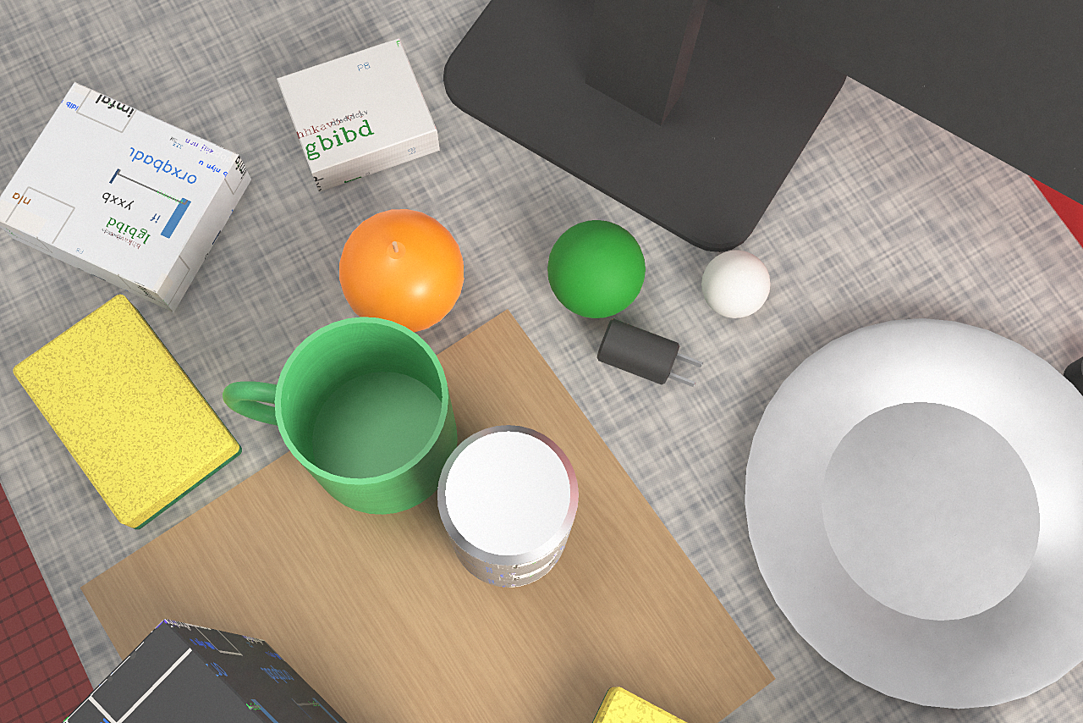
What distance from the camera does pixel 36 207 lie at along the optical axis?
660mm

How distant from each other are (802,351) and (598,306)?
5.17 inches

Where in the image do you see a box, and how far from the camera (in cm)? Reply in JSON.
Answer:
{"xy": [123, 195], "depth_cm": 66.4}

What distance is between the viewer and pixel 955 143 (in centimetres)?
72.5

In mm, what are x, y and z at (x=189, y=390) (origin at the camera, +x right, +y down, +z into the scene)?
(-197, 16, 643)

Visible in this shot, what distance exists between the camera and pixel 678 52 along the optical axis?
631 millimetres

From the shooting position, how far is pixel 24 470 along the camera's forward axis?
0.65m

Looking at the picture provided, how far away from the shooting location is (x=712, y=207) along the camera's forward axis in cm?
69.8

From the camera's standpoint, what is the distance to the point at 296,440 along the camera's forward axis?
0.60 m

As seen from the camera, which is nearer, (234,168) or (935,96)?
(935,96)

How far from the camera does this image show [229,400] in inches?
23.37

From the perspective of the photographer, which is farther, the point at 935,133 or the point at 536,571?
the point at 935,133

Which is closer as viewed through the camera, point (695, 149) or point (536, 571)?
point (536, 571)

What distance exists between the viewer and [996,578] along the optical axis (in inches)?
25.43

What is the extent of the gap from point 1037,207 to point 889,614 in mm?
274

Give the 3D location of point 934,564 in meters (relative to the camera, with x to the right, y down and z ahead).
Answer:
(0.222, 0.114, 0.647)

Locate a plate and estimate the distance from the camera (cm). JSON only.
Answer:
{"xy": [926, 511], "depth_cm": 65.5}

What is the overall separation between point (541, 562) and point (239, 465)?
205 mm

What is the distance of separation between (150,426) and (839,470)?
39.1cm
